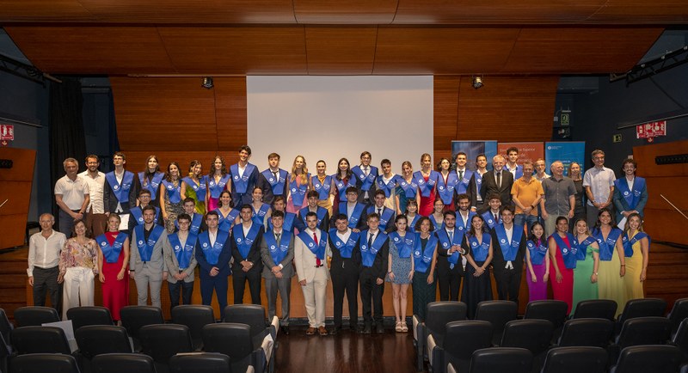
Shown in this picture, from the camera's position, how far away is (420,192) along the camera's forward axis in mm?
8055

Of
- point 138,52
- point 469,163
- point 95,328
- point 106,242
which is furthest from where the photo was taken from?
point 469,163

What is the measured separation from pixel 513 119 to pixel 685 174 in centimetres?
338

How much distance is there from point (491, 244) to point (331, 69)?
192 inches

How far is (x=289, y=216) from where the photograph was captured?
7.26 metres

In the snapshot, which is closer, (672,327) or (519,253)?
(672,327)

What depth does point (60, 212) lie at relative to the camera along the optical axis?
740cm

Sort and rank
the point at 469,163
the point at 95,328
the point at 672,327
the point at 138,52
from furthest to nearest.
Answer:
the point at 469,163 > the point at 138,52 > the point at 672,327 > the point at 95,328

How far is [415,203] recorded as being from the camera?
6.90m

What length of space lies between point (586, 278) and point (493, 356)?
13.4ft

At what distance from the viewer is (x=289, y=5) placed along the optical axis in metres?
6.50

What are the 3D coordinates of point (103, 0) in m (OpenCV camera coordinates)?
(-3.06, -2.37, 6.35)

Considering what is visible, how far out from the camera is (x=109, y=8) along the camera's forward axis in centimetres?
657

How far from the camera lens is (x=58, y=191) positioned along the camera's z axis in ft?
23.8

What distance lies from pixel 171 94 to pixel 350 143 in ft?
13.1

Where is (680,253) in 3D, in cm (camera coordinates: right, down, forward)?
(581, 115, 862)

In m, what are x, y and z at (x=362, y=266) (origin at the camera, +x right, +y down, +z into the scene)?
(0.25, 1.08, 6.70)

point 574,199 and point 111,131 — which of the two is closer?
point 574,199

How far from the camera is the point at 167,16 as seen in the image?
6.88 m

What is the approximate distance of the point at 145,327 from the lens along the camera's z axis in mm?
4094

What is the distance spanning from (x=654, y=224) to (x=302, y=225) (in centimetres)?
719

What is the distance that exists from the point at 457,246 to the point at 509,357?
129 inches

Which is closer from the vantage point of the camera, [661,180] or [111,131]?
[661,180]
